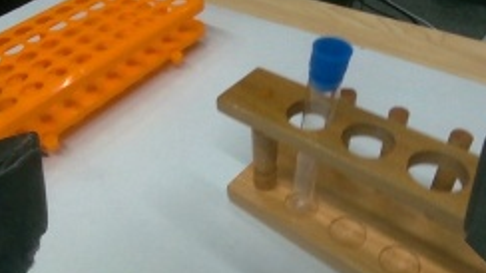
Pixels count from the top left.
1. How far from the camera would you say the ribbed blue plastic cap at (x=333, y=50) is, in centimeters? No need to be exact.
About 17 cm
